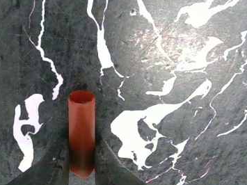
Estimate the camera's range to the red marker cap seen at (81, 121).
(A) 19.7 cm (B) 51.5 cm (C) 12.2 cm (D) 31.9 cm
(C)
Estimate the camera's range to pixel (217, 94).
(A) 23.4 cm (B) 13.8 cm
(B)
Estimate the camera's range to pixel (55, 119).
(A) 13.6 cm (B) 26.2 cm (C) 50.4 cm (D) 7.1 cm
(A)
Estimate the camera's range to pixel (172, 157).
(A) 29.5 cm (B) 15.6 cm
(B)
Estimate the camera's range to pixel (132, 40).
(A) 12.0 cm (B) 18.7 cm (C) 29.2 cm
(A)
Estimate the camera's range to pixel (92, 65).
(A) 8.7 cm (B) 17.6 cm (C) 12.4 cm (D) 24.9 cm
(C)
